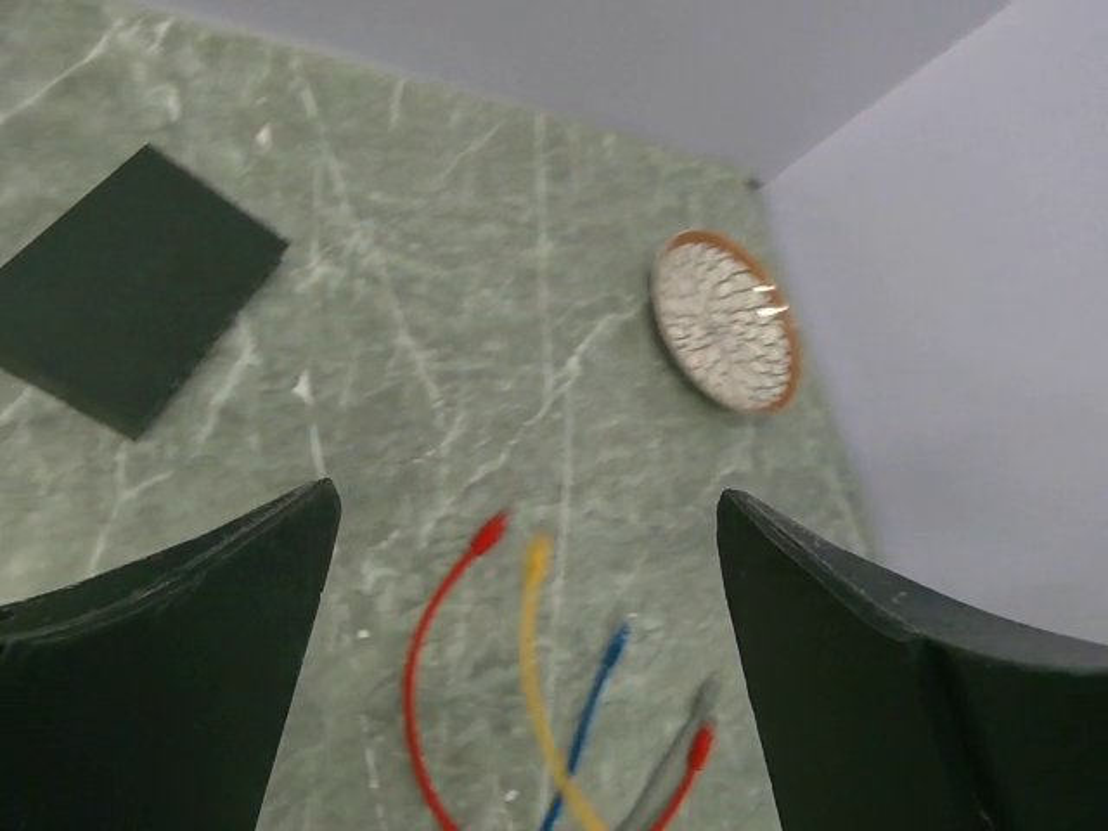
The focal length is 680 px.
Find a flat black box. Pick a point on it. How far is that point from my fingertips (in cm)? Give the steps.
Where the fingertips would meet: pixel (524, 500), depth ~ 14.9 cm
Flat black box: pixel (141, 286), depth ~ 38.4 cm
Ahead = object depth - fingertip depth = 38.4 - 14.9 = 23.5 cm
Right of the fingertips ~ -22.9 cm
Down from the fingertips ~ -9.4 cm
Straight-line distance = sqrt(ahead**2 + right**2 + down**2) = sqrt(23.5**2 + (-22.9)**2 + (-9.4)**2) = 34.1 cm
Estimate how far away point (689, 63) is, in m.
0.660
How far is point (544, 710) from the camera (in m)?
0.464
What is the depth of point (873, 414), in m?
0.800
